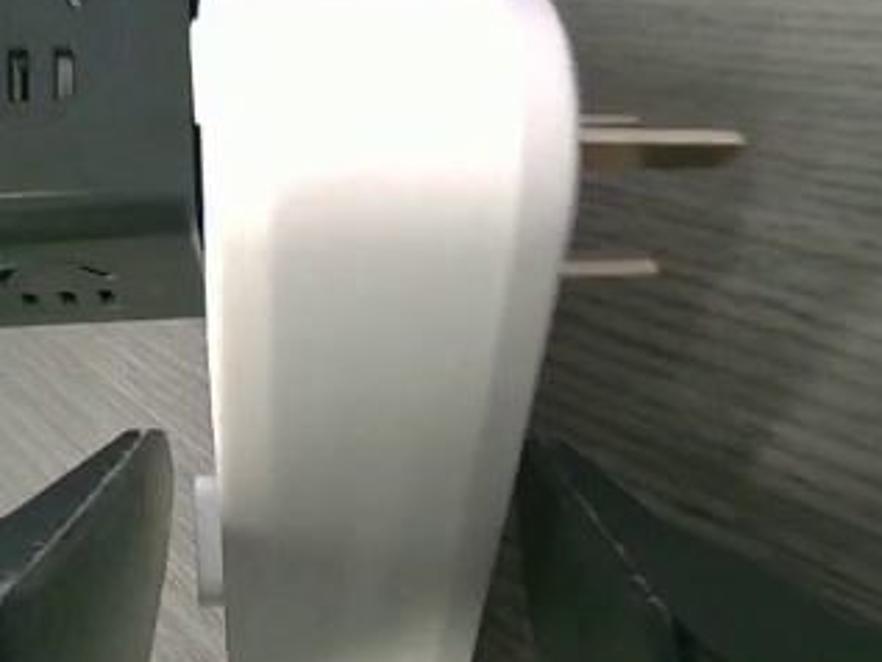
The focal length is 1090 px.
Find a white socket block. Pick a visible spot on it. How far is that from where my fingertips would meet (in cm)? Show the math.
Where the fingertips would meet: at (339, 469), depth ~ 14.9 cm
White socket block: at (385, 95), depth ~ 9.5 cm
Ahead = object depth - fingertip depth = 9.5 - 14.9 = -5.4 cm
Right of the fingertips ~ 0.5 cm
Down from the fingertips ~ -3.9 cm
Straight-line distance = sqrt(ahead**2 + right**2 + down**2) = sqrt((-5.4)**2 + 0.5**2 + (-3.9)**2) = 6.7 cm
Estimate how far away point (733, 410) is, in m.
0.139
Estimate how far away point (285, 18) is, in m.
0.097
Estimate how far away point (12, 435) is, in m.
0.347
